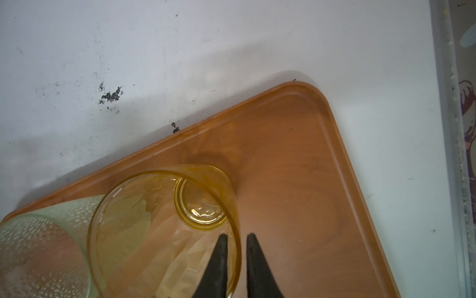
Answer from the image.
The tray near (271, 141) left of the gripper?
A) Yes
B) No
B
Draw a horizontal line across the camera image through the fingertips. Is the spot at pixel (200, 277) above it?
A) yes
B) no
B
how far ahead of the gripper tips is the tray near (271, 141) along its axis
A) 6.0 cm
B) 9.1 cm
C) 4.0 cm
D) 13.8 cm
B
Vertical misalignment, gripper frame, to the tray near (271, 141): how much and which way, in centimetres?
1.6 cm up
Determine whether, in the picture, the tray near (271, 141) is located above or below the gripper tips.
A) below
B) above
B
